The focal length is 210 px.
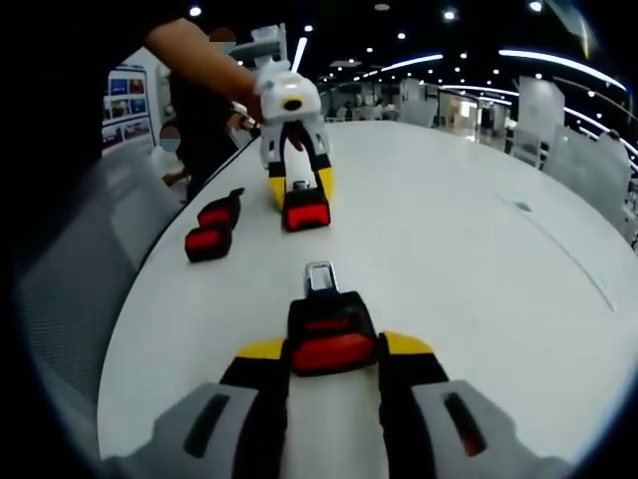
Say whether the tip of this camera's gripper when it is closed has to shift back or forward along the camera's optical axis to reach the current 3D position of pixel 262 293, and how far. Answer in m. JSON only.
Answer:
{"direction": "forward", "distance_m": 0.040}

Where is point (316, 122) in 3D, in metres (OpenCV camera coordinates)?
(-0.014, -0.172, 0.260)

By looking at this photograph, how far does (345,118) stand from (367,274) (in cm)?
556.8

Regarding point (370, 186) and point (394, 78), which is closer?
point (370, 186)

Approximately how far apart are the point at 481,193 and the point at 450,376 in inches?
13.05

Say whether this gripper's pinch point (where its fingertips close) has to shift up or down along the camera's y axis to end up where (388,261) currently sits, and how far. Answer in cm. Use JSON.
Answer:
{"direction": "up", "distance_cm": 4.7}

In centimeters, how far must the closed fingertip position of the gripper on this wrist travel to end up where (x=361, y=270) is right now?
7.0

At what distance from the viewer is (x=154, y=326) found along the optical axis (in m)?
0.135

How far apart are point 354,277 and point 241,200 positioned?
25.5cm

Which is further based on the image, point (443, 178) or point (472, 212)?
point (443, 178)

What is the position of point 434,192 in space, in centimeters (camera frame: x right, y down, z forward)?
(17.1, -8.4, 29.6)

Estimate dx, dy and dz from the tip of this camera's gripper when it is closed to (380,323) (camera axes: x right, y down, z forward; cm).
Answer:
(3.3, -0.8, 0.9)

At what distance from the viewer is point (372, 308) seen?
0.477 feet

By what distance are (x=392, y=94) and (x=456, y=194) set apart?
648.4 centimetres

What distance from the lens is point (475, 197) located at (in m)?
0.278

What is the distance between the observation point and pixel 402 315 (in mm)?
137

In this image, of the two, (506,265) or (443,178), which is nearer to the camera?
(506,265)

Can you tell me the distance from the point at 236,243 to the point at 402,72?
685.6 centimetres

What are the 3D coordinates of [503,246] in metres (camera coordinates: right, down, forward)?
(0.204, 0.002, 0.179)

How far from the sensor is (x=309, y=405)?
3.68 inches

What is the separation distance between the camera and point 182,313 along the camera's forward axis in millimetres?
149

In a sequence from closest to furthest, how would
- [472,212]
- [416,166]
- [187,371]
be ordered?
[187,371]
[472,212]
[416,166]

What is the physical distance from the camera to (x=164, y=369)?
0.341ft

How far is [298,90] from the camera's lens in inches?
7.88

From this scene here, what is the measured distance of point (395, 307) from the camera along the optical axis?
14.4 centimetres

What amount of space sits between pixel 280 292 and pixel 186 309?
0.091m

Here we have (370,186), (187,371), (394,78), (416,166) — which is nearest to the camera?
(187,371)
